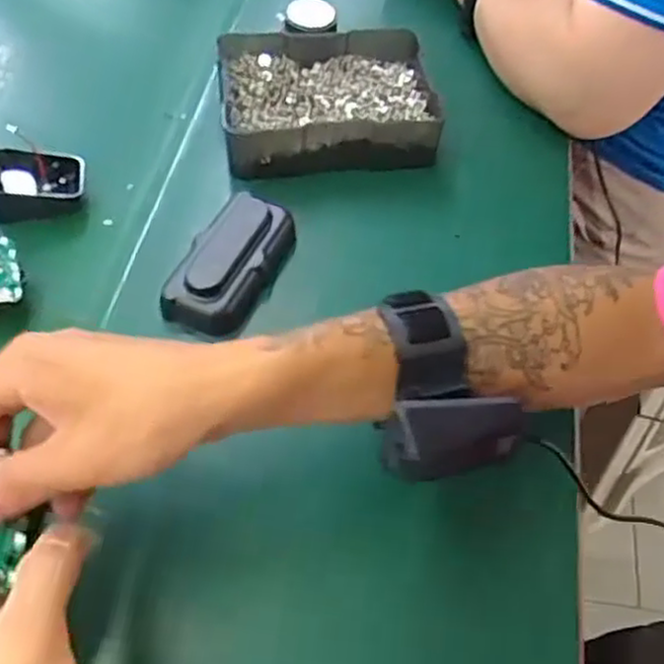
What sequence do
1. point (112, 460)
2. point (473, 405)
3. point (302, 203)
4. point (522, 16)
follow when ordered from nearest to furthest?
point (112, 460), point (473, 405), point (302, 203), point (522, 16)

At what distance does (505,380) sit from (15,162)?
1.229ft

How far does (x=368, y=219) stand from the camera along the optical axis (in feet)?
1.75

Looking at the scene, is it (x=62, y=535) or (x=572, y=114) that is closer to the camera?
(x=62, y=535)

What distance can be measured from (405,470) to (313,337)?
0.07 metres

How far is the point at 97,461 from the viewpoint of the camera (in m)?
0.30

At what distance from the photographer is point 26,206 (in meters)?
0.51

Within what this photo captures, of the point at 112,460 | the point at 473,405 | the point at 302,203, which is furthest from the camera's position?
the point at 302,203

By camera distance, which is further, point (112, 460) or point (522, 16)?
point (522, 16)

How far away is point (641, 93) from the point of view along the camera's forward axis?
54.1 centimetres

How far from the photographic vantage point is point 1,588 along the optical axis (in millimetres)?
308

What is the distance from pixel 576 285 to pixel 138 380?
0.717ft

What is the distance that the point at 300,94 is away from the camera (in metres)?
0.58

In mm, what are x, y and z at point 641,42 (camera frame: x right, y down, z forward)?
(228, -213, 522)

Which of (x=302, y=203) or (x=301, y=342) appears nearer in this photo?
(x=301, y=342)

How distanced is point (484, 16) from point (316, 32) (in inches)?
5.54

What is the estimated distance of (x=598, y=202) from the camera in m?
0.71

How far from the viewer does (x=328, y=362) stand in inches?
12.71

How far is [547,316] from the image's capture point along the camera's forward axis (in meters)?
0.36

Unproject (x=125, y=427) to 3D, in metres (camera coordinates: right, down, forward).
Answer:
(-0.082, 0.038, 0.296)

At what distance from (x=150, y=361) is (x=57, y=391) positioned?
0.126 feet

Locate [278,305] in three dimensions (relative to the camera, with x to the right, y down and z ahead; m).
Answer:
(-0.035, -0.018, 0.487)

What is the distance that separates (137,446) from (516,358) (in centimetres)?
18.1
